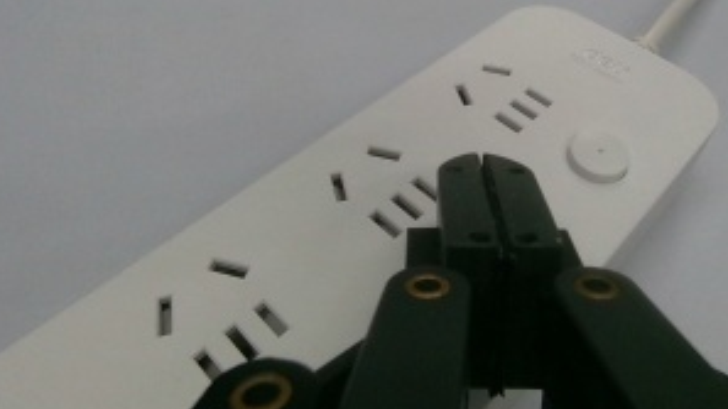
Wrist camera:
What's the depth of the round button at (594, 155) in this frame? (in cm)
12.4 centimetres
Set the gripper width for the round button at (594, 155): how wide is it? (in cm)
1.4 centimetres
